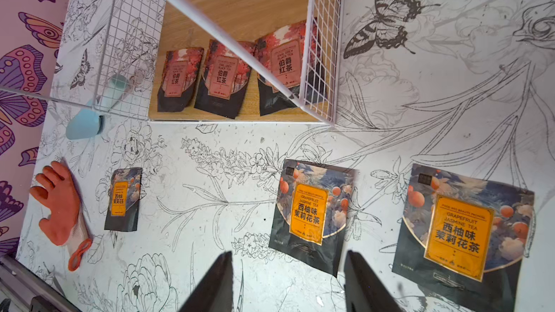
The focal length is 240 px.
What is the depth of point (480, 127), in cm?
19.4
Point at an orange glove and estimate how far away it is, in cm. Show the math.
Pixel: (63, 226)
Endpoints: (46, 166), (75, 269)
Apparent span = sqrt((75 - 46)^2 + (269 - 166)^2) = 107 px
Physical span ≈ 21.4 cm
Distance = focal length * physical span / apparent span = 240 * 21.4 / 107 = 48.0 cm
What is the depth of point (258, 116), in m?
0.28
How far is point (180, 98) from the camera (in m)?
0.34
